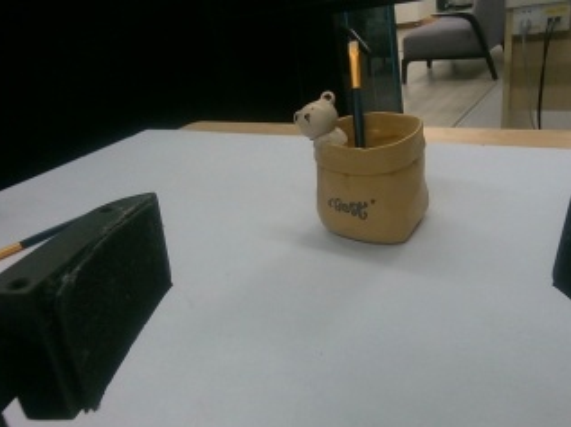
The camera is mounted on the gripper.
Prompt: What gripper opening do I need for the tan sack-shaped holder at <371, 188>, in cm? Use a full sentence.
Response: Edge to edge, the tan sack-shaped holder at <371, 188> spans 7.5 cm.

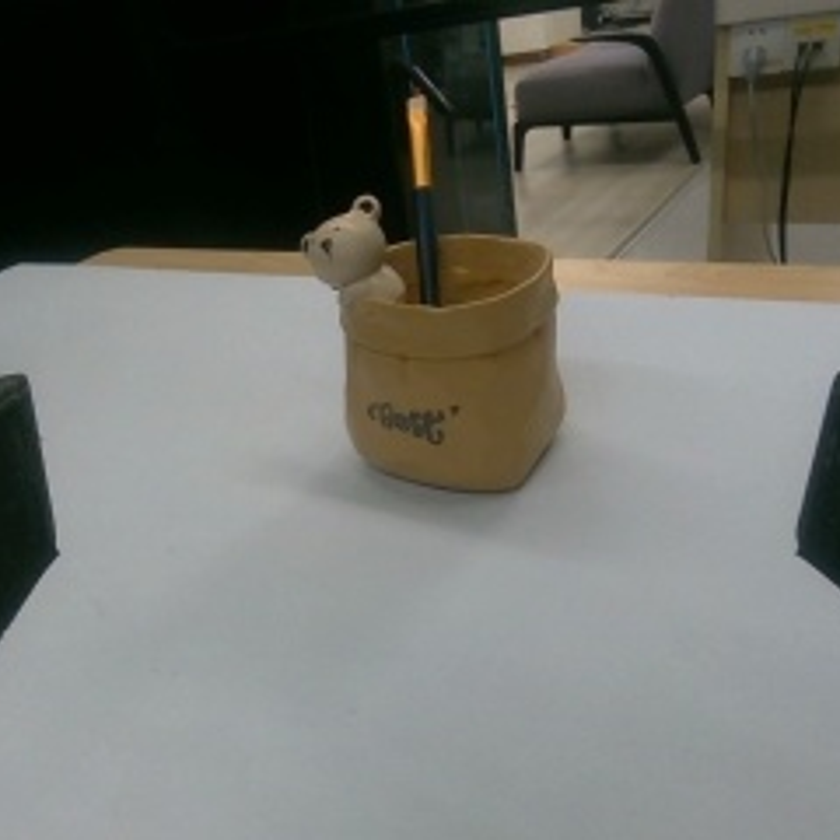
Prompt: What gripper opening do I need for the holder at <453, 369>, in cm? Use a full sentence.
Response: Edge to edge, the holder at <453, 369> spans 7.4 cm.

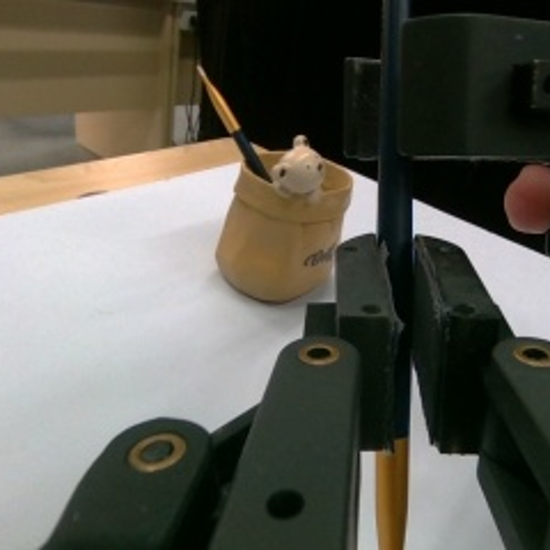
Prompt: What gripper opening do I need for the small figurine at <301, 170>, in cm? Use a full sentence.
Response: Edge to edge, the small figurine at <301, 170> spans 2.5 cm.

